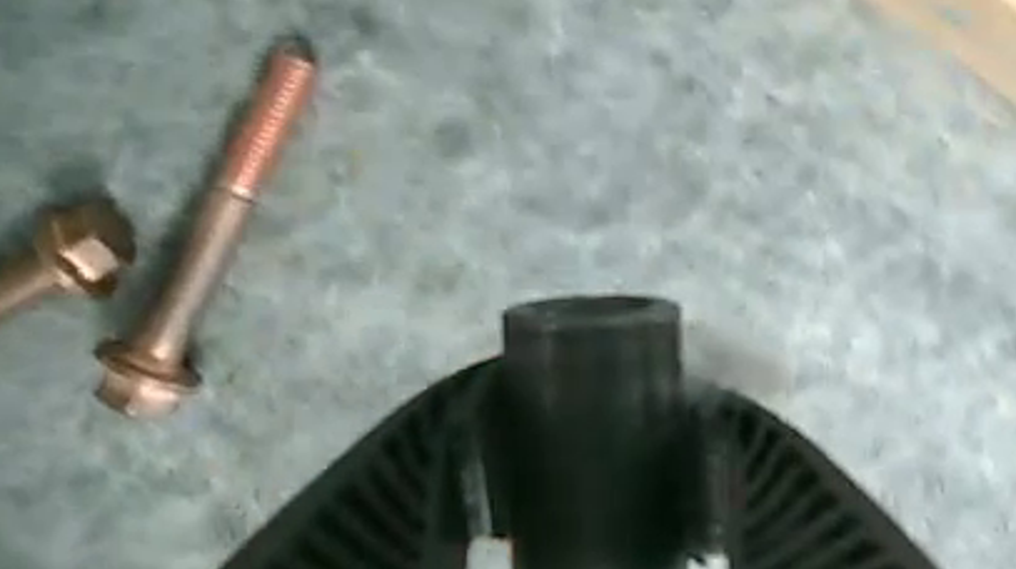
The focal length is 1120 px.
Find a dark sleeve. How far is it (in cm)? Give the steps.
Position in the image: (590, 527)
Endpoints: (490, 486), (692, 486)
Size in the image = 692 - 490 = 202 px
True size: about 2.0 cm
Distance from the camera = focal length * true size / size in the image = 1120 * 2.0 / 202 = 11.1 cm
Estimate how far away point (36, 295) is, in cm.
21.3
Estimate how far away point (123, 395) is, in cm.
21.0
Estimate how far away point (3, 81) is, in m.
0.22
